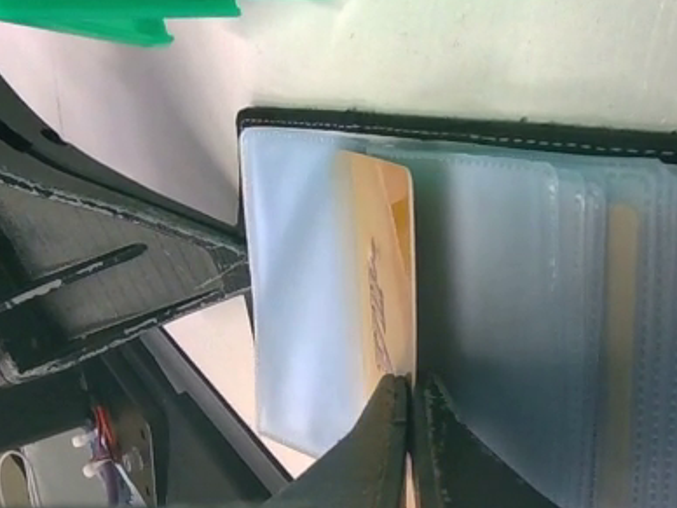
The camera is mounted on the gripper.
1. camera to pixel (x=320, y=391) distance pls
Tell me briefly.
18.7 cm from the camera.
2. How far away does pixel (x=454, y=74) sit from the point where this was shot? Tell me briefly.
Around 13.9 cm.
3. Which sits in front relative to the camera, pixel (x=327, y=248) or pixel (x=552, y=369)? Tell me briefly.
The closer one is pixel (x=552, y=369).
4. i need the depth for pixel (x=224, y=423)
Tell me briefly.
Looks like 30.9 cm.
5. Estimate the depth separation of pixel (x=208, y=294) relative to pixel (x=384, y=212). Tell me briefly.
About 6.7 cm further away.
